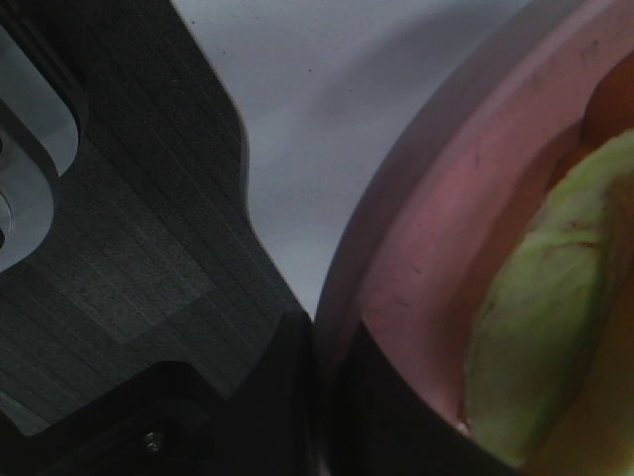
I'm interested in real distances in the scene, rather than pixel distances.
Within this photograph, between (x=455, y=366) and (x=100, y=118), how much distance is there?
94.0cm

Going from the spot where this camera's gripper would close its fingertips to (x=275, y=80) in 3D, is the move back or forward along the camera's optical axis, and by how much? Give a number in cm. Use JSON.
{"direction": "forward", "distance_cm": 10.1}

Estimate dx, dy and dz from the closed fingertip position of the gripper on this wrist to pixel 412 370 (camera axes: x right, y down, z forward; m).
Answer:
(0.024, 0.006, 0.005)

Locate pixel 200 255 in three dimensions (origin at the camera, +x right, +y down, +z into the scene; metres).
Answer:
(-0.265, 0.078, 1.123)

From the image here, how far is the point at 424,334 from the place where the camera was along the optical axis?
0.402 ft

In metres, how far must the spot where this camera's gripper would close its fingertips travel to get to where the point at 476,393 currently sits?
0.042

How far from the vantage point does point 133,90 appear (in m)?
0.926

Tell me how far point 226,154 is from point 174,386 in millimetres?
822

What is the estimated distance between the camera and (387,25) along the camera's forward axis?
0.739 feet

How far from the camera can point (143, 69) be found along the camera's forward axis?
916 millimetres

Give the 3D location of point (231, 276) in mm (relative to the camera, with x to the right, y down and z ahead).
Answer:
(-204, 131, 1172)

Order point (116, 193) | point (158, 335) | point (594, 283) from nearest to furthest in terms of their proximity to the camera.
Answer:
1. point (594, 283)
2. point (116, 193)
3. point (158, 335)

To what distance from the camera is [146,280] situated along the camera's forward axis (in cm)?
111.6

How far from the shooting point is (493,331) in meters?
0.121

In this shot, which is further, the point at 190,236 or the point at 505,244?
the point at 190,236

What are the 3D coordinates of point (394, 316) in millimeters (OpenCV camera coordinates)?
(18, 23, 116)

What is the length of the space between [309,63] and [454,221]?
0.446ft

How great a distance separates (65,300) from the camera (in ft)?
3.541

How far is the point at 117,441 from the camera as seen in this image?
23.7 centimetres

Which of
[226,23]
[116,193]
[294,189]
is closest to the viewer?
[226,23]

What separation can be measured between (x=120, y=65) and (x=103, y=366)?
706 millimetres

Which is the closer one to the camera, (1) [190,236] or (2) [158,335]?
(1) [190,236]

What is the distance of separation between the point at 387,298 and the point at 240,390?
0.044 metres

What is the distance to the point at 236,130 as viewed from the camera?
3.341ft

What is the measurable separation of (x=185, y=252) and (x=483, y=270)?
1.046 metres

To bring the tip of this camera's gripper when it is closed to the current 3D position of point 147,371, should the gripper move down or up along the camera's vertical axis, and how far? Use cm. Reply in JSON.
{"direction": "down", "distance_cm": 4.7}
